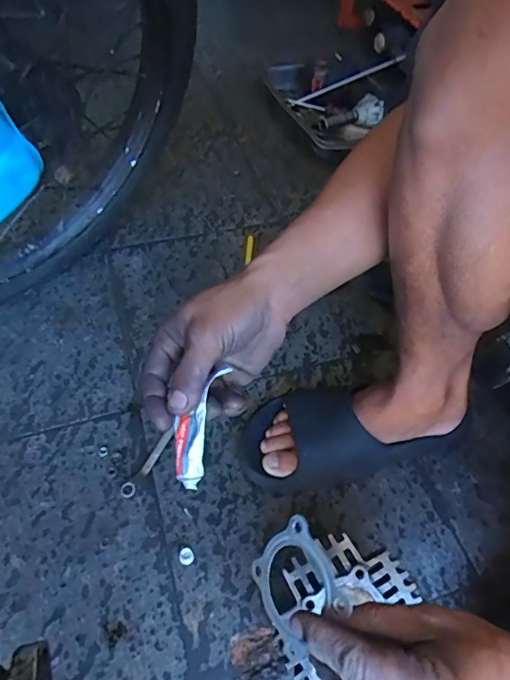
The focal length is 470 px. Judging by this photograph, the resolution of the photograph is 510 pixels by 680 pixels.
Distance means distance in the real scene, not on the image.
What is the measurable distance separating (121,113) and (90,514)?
48.9cm

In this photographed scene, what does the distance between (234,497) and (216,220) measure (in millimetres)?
464

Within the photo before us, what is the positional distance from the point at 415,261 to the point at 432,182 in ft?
0.221

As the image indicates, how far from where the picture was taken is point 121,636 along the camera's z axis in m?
0.435

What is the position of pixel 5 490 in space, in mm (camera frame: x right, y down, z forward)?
(-268, 161, 506)

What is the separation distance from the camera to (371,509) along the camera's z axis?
51.8 centimetres

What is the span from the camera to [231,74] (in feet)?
3.675

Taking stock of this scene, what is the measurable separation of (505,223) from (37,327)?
570mm

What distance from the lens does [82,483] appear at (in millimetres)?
515

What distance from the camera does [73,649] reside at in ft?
1.404

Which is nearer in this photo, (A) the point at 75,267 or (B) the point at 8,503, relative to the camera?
(B) the point at 8,503

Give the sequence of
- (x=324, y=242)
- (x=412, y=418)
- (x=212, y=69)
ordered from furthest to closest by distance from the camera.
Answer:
(x=212, y=69), (x=412, y=418), (x=324, y=242)

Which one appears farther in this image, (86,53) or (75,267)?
(75,267)

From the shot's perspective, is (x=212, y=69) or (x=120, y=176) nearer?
(x=120, y=176)

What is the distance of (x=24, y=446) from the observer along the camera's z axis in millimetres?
538

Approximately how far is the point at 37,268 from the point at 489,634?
638 millimetres

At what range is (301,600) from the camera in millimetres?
405

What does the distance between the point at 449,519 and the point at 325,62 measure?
0.927m

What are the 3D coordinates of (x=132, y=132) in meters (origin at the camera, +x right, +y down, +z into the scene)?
(-0.166, -0.282, 0.642)

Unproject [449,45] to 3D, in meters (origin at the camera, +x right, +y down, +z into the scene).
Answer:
(0.096, -0.146, 0.233)

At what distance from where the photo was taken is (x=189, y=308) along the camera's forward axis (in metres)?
0.350

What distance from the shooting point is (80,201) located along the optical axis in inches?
26.21

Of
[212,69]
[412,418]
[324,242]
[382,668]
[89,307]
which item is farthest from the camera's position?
[212,69]
